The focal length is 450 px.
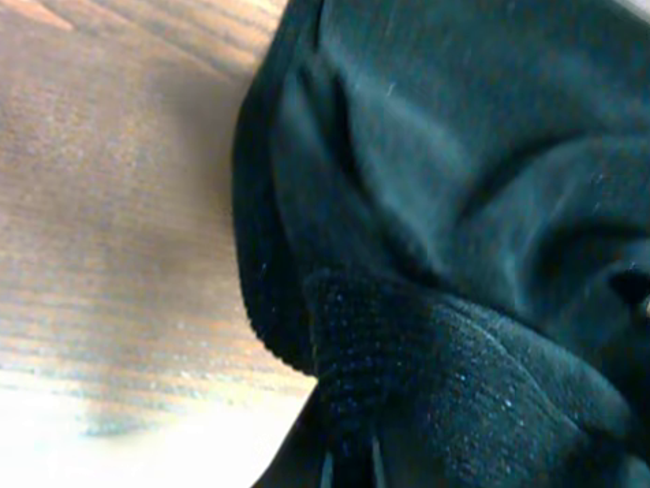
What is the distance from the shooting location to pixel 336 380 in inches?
3.54

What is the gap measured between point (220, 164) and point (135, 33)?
8.1 centimetres

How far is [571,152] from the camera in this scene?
327mm

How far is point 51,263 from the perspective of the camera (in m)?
0.203

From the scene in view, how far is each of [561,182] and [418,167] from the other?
125 mm

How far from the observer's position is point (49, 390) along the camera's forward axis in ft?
0.637

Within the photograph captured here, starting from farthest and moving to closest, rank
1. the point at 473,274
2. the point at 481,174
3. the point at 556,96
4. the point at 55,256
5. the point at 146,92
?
the point at 556,96 > the point at 481,174 > the point at 473,274 > the point at 146,92 > the point at 55,256

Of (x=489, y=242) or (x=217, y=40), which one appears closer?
(x=217, y=40)

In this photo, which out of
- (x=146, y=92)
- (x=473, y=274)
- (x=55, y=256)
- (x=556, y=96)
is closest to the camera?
(x=55, y=256)

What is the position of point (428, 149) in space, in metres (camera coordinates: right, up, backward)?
(0.067, 0.061, -0.283)

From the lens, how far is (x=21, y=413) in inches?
7.46

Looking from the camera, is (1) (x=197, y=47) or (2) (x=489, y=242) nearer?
(1) (x=197, y=47)

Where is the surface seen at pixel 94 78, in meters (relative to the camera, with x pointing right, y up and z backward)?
(-0.114, 0.082, -0.224)

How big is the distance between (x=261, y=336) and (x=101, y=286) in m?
0.079

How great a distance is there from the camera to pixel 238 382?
0.731 feet

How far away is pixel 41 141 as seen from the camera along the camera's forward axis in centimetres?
21.1

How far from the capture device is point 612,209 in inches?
12.96

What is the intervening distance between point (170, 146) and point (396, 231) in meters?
0.132

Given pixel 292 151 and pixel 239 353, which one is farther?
pixel 292 151

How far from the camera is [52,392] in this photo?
0.195m

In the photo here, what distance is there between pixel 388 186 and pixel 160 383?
16.2 centimetres

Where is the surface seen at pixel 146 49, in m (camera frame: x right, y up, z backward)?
(-0.094, 0.102, -0.236)

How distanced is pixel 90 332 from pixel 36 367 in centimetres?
2.4
